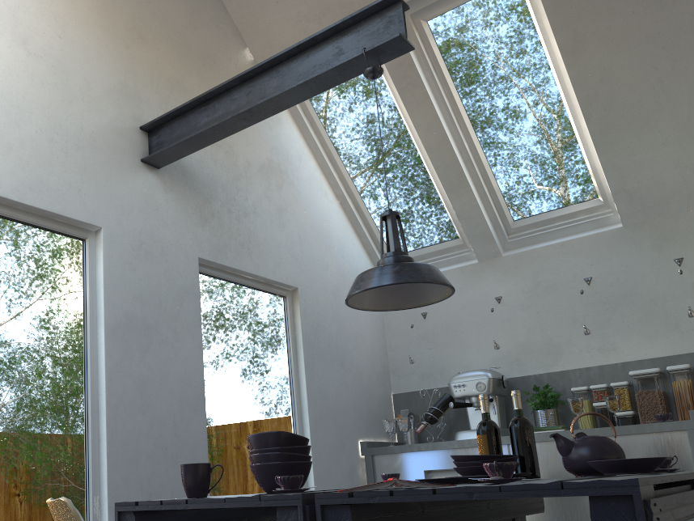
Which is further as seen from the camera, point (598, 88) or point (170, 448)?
point (598, 88)

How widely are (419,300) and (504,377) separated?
211 cm

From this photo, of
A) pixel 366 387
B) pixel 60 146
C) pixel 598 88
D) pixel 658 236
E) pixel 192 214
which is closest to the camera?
pixel 60 146

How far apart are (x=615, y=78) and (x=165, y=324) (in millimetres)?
2973

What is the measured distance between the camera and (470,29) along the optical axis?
4737 mm

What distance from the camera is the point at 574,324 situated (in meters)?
5.00

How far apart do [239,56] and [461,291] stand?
7.61 ft

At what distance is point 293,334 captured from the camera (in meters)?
4.73

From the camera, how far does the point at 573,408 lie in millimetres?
4364

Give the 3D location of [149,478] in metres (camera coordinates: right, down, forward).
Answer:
(-0.97, 1.06, 3.28)

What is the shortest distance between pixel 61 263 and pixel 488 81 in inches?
118

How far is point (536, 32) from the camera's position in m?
4.64

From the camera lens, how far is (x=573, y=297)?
504cm

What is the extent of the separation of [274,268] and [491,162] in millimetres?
1716

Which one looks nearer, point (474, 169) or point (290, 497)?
point (290, 497)

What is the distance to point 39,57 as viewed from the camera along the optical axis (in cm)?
337

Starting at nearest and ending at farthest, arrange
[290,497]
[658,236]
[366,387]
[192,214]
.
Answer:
[290,497], [192,214], [658,236], [366,387]

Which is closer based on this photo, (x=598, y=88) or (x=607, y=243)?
(x=598, y=88)

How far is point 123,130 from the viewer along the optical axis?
3745 millimetres

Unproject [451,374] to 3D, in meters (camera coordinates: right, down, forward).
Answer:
(0.76, 0.85, 5.37)

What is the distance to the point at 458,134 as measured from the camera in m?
5.04

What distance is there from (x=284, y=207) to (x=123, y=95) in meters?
1.45

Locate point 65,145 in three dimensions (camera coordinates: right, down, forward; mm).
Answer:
(-1363, -569, 3373)
